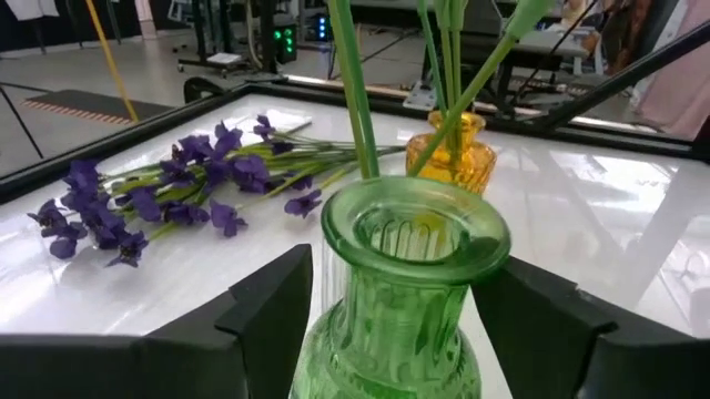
[request] From the wrist camera view, how far is the green vase at pixel (405, 290) from the fingertips?
[reply] Close to 1.1 inches.
